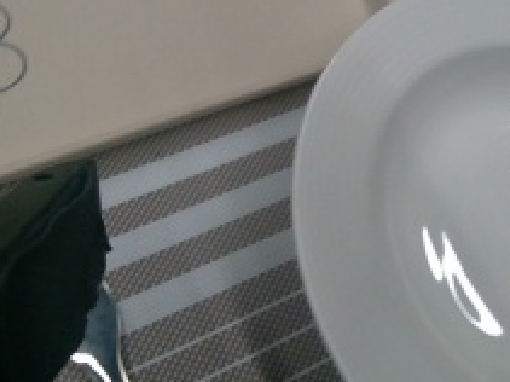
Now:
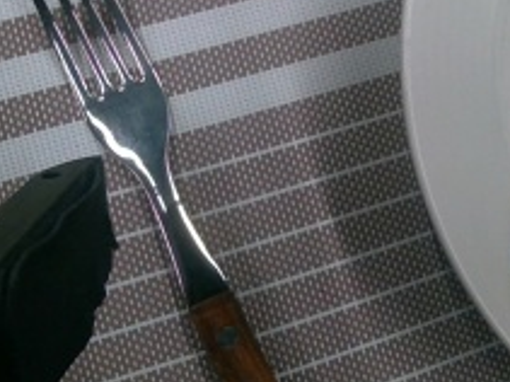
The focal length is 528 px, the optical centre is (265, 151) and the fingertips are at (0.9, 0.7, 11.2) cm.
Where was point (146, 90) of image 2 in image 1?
[97, 300]
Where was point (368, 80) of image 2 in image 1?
[282, 264]
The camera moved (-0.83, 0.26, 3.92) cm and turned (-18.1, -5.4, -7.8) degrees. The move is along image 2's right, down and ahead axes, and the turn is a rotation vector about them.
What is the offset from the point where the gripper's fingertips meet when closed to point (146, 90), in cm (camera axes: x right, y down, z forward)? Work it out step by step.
In image 1: (97, 300)
Lens distortion: small, but there's too little parallax to triangulate reliably
Depth ≈ 15.5 cm
Right of the camera = (x - centre x) · depth / focal length = (146 - 265) · 15.5 / 528 = -3.5 cm
Down from the camera = (y - centre y) · depth / focal length = (90 - 151) · 15.5 / 528 = -1.8 cm
From the fingertips = (right, down, depth) - fingertips = (-3.5, -1.8, 15.5) - (0.9, 0.7, 11.2) = (-4.4, -2.5, 4.3) cm
Between the fingers? no
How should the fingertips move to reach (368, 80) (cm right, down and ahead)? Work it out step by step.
In image 1: (282, 264)
Lens distortion: small
Corrected for the turn = (282, 264) rotated by (18.1, 5.4, 7.8) degrees = (328, 101)
Parallax in x = 328 - 368 = -40 px
Pixels from centre = 328 - 265 = 63 px
Depth = (focal length · move right - pixels from centre · move ahead) / parallax = (528 · (-0.83) - 63 · 3.92) / (-40) = (-438.24 - 246.96) / (-40) = -685.2 / (-40) = 17.1 cm
Right of the camera = (x - centre x) · depth / focal length = (368 - 265) · 17.1 / 528 = 3.3 cm
Down from the camera = (y - centre y) · depth / focal length = (80 - 151) · 17.1 / 528 = -2.3 cm
From the fingertips = (right, down, depth) - fingertips = (3.3, -2.3, 17.1) - (0.9, 0.7, 11.2) = (2.4, -3.0, 5.9) cm
Between the fingers? no
